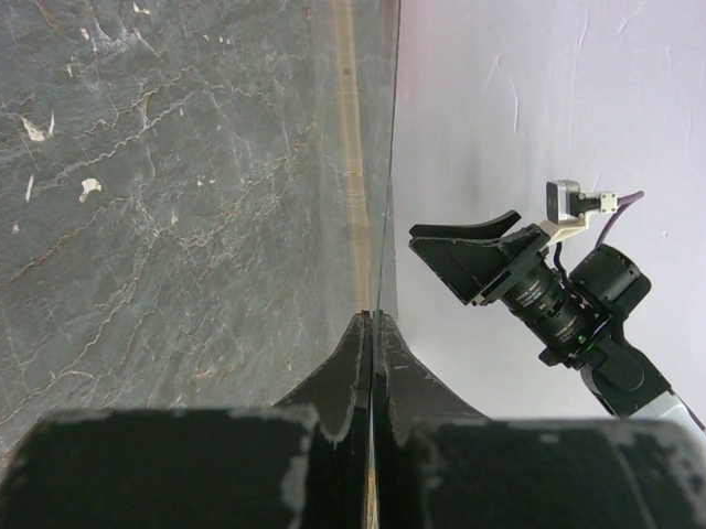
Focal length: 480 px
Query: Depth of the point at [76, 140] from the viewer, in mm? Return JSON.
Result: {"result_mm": 166}
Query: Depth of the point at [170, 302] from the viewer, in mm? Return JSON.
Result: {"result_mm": 214}
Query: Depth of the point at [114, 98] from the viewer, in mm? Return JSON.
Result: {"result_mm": 181}
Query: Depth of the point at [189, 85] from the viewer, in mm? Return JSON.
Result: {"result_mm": 223}
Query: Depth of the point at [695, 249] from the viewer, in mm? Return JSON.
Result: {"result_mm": 618}
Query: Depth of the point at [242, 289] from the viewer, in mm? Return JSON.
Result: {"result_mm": 272}
